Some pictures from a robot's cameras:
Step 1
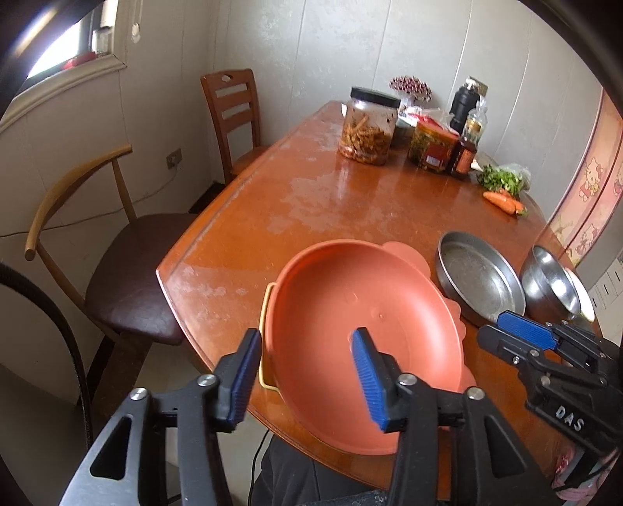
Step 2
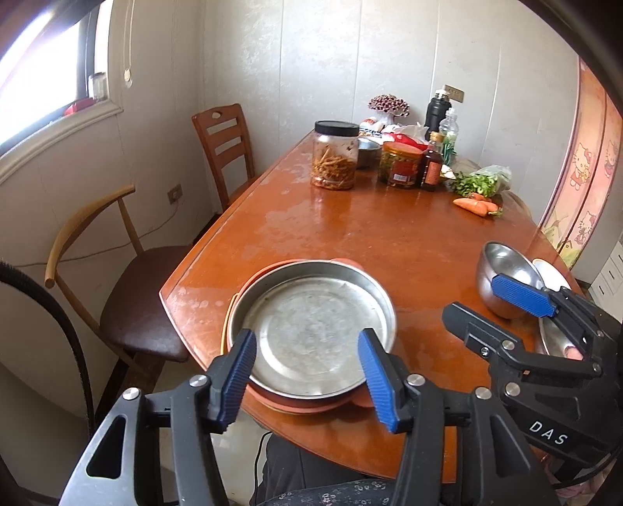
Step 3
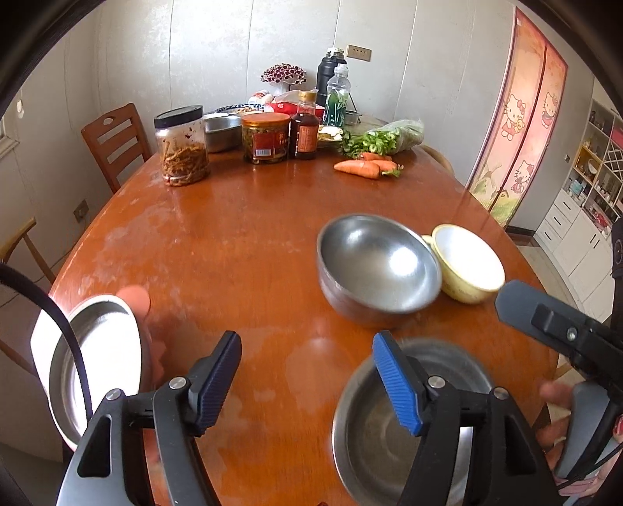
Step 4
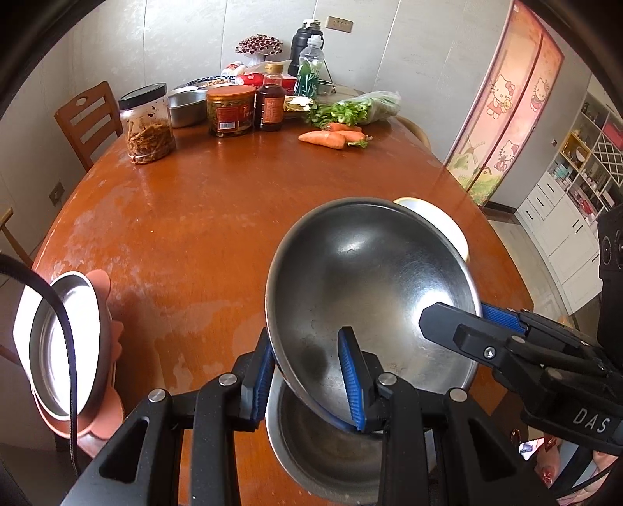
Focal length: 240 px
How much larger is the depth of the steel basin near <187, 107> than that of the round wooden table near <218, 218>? Approximately 9.8cm
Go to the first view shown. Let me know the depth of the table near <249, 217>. Approximately 25.5cm
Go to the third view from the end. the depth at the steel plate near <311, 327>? Approximately 20.6cm
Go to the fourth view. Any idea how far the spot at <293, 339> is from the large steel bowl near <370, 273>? Approximately 6.0cm
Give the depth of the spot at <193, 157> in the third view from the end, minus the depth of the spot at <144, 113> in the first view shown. 52.9cm
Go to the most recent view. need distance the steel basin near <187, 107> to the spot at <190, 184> Approximately 24.8cm
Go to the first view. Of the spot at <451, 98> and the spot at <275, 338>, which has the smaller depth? The spot at <275, 338>
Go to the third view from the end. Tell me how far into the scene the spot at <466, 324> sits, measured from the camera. Approximately 10.7cm
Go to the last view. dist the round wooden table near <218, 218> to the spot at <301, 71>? Approximately 53.7cm
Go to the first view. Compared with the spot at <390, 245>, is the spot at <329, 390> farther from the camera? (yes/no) No
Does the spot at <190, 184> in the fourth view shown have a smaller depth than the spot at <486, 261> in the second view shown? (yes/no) No
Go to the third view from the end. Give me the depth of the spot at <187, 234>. Approximately 127.1cm
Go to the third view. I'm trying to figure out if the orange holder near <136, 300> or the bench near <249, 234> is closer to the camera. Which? The orange holder
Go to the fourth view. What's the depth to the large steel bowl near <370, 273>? Approximately 13.8cm
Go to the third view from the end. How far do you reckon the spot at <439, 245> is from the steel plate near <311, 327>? Approximately 27.7cm
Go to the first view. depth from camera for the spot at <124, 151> Approximately 50.8cm
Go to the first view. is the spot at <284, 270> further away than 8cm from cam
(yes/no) Yes
